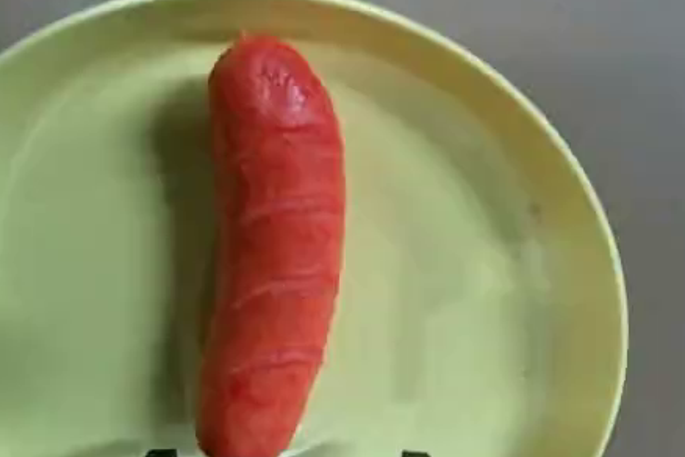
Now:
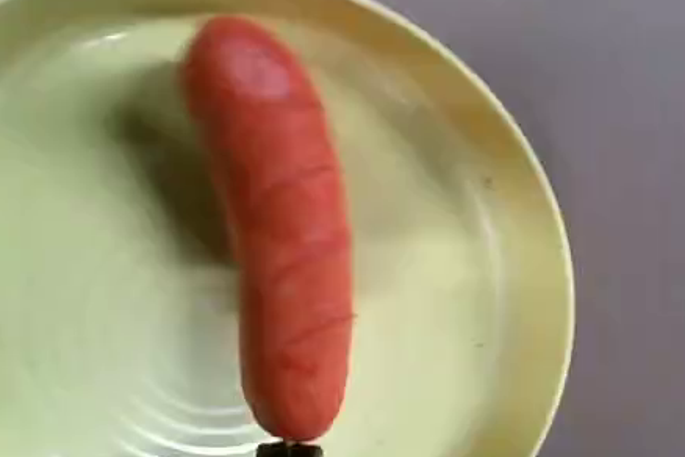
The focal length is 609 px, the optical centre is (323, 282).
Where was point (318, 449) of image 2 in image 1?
moved
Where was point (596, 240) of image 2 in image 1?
[649, 268]
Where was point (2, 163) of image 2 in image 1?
[46, 186]
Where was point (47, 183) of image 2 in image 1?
[90, 206]
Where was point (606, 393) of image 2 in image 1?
[655, 426]
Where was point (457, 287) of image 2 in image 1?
[502, 315]
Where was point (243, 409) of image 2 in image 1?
hidden
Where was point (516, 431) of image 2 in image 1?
out of view
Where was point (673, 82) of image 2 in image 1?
out of view
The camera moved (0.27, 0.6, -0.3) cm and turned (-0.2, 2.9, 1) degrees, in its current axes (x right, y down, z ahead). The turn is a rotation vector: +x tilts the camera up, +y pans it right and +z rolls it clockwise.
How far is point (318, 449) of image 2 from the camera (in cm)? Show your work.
In image 1: it moved, so can't triangulate
Depth by eye ~ 14.9 cm
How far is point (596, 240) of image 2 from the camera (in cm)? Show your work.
In image 1: (649, 268)
Lens distortion: small
Without the rotation = (649, 268) rotated by (0.2, -2.9, -1) degrees = (610, 261)
Parallax in y = 261 - 240 = 21 px
Pixels from centre = 261 - 282 = -21 px
Depth = (focal length * move down - pixels from centre * move ahead) / parallax = (609 * 0.6 - (-21) * (-0.3)) / 21 = (365.4 - 6.3) / 21 = 359.1 / 21 = 17.1 cm
